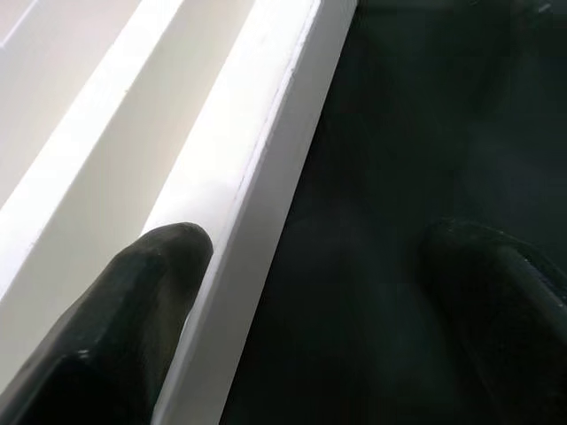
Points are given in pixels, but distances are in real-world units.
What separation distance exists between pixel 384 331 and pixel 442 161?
0.057 meters

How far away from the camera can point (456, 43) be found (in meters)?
0.135

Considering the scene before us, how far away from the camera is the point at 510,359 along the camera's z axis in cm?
6.6

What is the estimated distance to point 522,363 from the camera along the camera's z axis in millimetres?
63

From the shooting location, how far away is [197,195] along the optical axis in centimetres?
11.6

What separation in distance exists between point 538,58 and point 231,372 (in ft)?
0.462

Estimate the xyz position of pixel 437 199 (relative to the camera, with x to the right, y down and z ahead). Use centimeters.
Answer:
(4.5, -0.4, 10.9)

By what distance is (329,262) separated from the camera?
0.107 metres

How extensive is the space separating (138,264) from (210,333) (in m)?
0.022

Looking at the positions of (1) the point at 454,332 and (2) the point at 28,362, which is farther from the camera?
(1) the point at 454,332

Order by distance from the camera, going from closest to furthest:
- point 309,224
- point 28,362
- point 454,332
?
point 28,362 → point 454,332 → point 309,224

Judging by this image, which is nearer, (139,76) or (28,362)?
(28,362)

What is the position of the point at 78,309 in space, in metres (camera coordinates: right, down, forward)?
(-0.034, 0.016, 0.059)

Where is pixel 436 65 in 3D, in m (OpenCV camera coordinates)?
(0.055, -0.055, 0.133)

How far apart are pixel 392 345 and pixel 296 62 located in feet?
0.255

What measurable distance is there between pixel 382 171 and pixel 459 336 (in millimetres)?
54

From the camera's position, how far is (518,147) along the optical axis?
0.111 metres

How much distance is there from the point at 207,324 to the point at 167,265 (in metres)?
0.015

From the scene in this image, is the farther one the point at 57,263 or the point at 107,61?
the point at 107,61

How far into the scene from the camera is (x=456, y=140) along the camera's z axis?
0.383ft

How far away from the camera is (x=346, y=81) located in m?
0.138

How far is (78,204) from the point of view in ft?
0.343

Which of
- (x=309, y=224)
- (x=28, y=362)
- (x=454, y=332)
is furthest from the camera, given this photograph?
(x=309, y=224)
